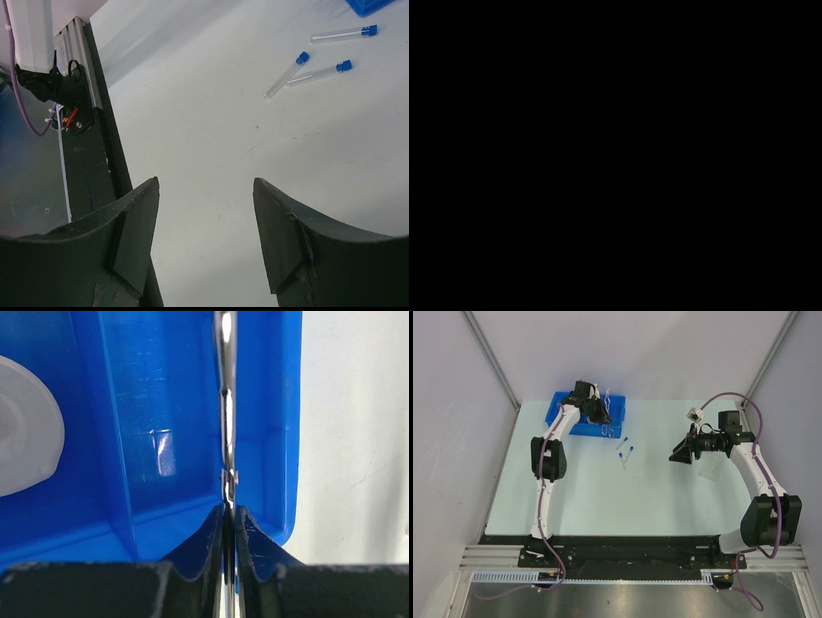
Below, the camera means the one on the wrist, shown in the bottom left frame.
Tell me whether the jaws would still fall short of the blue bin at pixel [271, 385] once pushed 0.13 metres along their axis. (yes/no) No
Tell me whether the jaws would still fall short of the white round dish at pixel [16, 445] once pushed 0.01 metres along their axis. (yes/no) Yes
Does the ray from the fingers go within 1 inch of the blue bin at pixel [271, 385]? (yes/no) No
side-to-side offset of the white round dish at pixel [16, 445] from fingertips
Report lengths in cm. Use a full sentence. Centering the tool tip on the white round dish at pixel [16, 445] calls for a sideways translation of 10.2 centimetres to the left.
